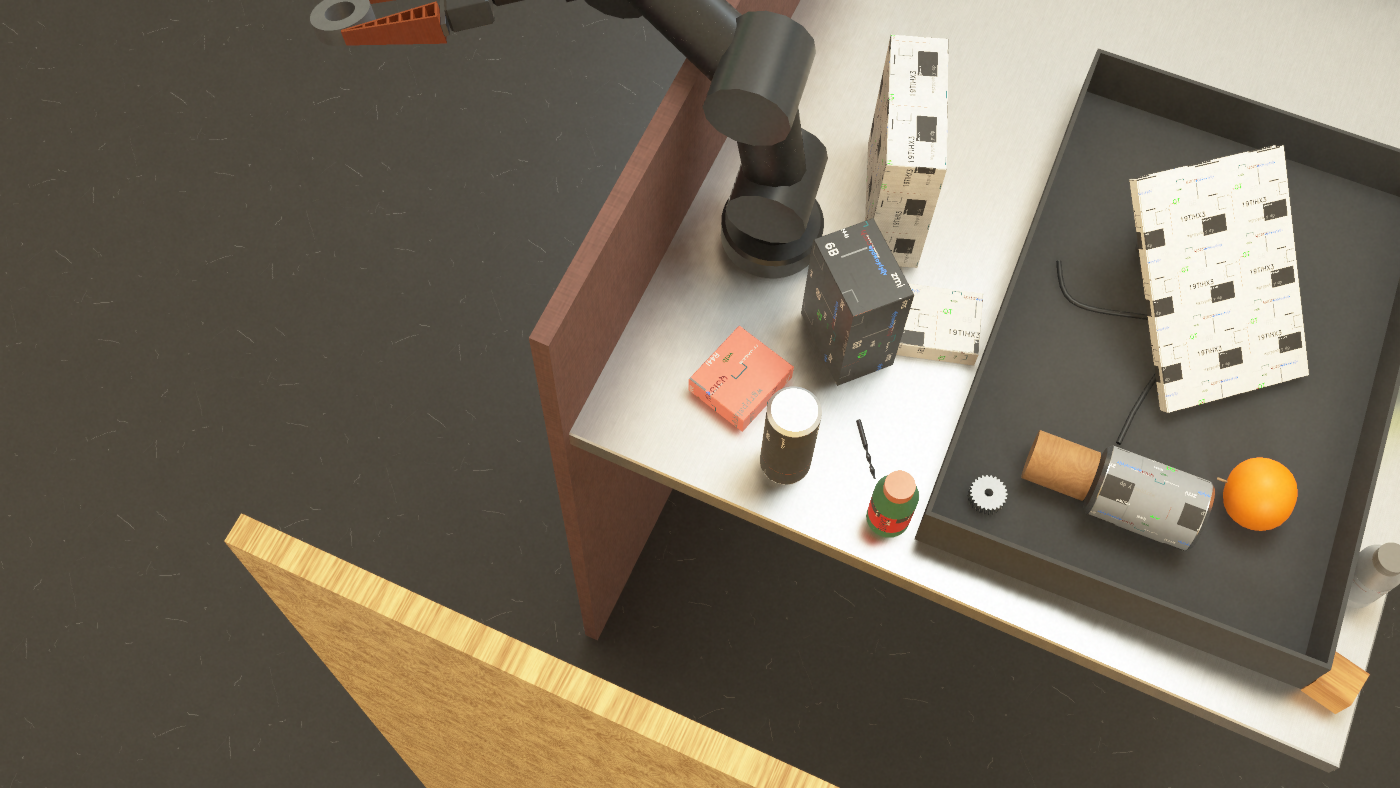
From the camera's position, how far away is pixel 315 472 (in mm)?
2400

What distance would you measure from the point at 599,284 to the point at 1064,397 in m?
0.52

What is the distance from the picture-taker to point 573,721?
954mm

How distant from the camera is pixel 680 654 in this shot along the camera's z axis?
7.511 ft

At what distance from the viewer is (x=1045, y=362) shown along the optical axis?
163.3 cm

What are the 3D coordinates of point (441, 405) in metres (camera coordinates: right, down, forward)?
(-0.414, 0.018, 2.450)

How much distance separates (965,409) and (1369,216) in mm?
562

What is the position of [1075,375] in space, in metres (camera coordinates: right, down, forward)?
(0.399, -0.020, 1.627)

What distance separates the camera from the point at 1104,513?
1516 millimetres

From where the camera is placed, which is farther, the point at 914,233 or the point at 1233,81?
the point at 1233,81

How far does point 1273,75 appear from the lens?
5.893ft

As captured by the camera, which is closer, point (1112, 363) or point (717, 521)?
point (1112, 363)

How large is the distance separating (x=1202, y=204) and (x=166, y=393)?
164.4 cm

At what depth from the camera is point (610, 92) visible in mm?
2705

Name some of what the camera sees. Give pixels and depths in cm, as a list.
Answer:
- cylinder (1061, 465): 153.1 cm

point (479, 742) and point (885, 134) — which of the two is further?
point (885, 134)

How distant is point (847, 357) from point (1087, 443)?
0.27 metres

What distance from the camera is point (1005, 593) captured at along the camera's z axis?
1.53 m
